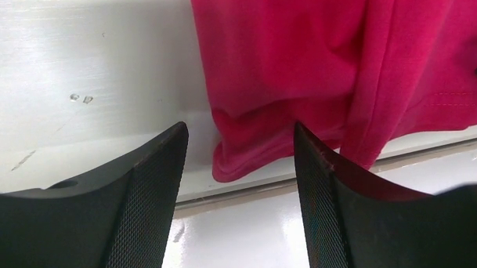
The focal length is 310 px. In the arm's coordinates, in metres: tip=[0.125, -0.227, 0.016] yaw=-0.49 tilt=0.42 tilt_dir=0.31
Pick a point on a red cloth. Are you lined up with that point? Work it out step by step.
Red cloth: at (348, 17)
Spot straight below the gripper: (238, 127)
Error right in the picture ~ 0.048 m
Error up in the picture ~ 0.052 m
Picture right, in the arm's axes = (cos(yaw), sin(yaw)) = (cos(-0.49), sin(-0.49)) = (0.882, -0.471)
Picture up, in the arm's axes = (-sin(yaw), cos(yaw)) = (0.471, 0.882)
Move = error right * picture right + error up * picture up = 0.048 * (0.882, -0.471) + 0.052 * (0.471, 0.882) = (0.067, 0.023) m
Target = tip + move = (0.125, -0.227) + (0.067, 0.023) = (0.192, -0.204) m
Length of the move = sqrt(0.067**2 + 0.023**2) = 0.071 m
Lined up (within 0.02 m)? 0.071 >= 0.02, so no
